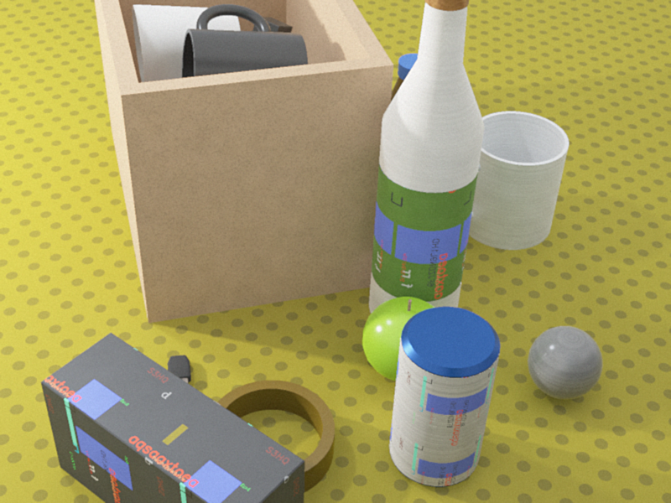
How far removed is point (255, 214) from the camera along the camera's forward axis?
79.6cm

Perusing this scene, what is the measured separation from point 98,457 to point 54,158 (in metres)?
0.440

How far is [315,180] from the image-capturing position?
0.791 meters

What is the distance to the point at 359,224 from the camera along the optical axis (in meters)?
0.832

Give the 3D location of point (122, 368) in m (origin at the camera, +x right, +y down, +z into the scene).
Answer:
(-0.144, 0.079, 0.673)

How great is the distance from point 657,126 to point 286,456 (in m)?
0.670

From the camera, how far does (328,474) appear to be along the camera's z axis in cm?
72.3

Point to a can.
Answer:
(443, 395)

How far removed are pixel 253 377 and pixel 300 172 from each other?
0.167 meters

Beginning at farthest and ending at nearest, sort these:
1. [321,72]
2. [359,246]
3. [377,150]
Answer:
[359,246]
[377,150]
[321,72]

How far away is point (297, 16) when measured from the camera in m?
0.966

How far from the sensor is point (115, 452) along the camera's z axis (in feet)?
2.106

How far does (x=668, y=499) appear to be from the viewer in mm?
716

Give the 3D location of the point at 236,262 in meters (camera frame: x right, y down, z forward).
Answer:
(-0.081, 0.009, 0.822)

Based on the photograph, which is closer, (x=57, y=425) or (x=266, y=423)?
(x=57, y=425)

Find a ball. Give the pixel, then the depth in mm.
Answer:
(564, 362), 751 mm

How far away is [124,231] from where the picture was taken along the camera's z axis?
0.930 metres

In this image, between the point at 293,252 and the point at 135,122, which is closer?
the point at 135,122

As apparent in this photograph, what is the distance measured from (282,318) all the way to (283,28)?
0.288 meters
